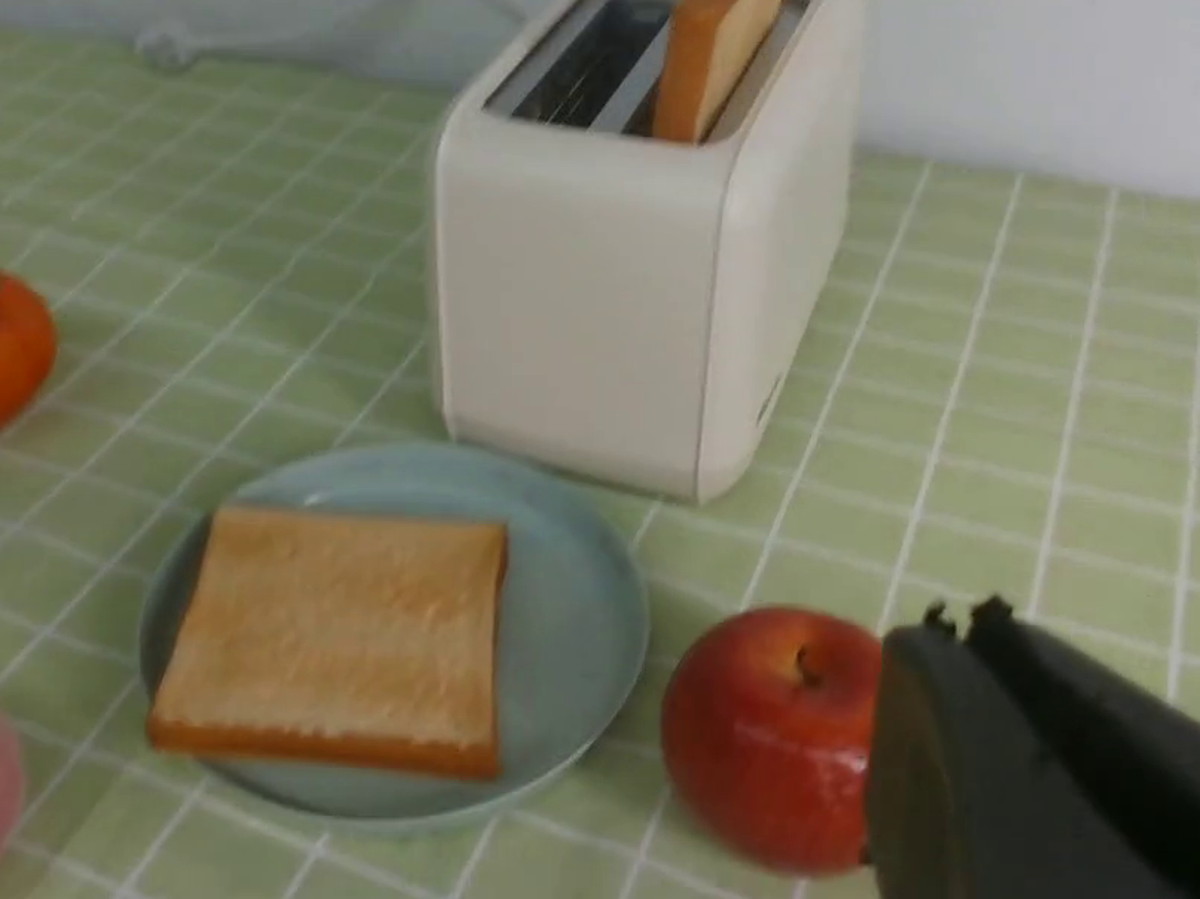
The span of the toast at pixel column 335, row 648 from edge to edge is 11.0 centimeters.
